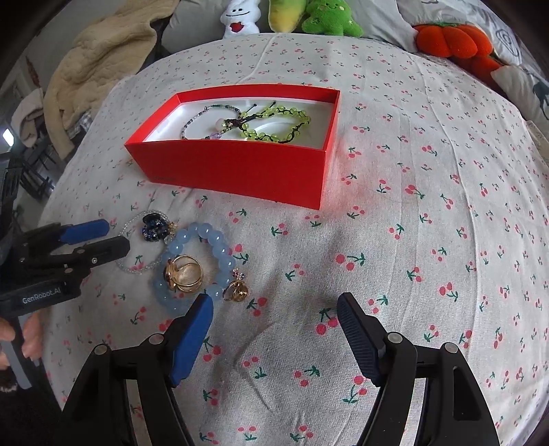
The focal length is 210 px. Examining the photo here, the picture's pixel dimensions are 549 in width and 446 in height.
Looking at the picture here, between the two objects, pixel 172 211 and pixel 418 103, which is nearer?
pixel 172 211

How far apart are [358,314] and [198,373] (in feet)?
0.331

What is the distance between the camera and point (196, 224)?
6.25 inches

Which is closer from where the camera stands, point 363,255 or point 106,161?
point 363,255

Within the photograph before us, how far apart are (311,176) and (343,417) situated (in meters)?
0.145

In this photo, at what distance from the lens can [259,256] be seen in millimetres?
143

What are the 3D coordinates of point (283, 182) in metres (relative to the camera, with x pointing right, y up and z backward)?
(0.006, 0.040, -0.137)

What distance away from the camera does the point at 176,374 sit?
60 millimetres

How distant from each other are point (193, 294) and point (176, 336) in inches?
2.54

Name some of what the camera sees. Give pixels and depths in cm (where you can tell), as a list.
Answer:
- small gold ring [237, 290]
- beige blanket [96, 65]
- blue bead bracelet [226, 263]
- green bead bracelet [274, 120]
- orange pumpkin cushion [450, 41]
- red box [240, 171]: 14.0 cm

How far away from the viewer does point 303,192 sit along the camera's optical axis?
0.141 m

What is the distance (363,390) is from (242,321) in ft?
0.280

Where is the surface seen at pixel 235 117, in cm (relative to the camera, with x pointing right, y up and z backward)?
(-3.6, 11.2, -16.5)

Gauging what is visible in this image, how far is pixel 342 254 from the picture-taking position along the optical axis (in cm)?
13.3

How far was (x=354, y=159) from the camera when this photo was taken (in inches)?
6.78

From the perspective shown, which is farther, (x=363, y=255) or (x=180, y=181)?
(x=180, y=181)

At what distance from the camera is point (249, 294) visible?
133mm

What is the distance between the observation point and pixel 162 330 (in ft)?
0.405
